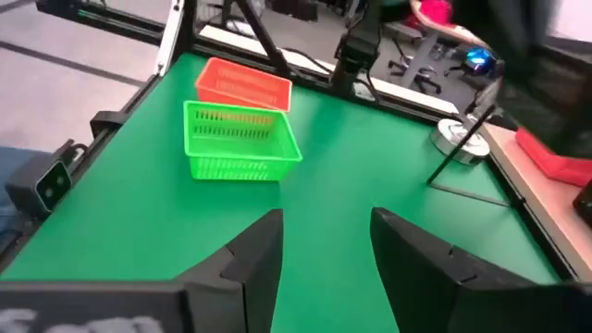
<question>Looking at this frame, how far are the fingertips from the green basket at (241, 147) (cm)? Tell me briefly.</question>
<answer>About 38.0 cm from the green basket.</answer>
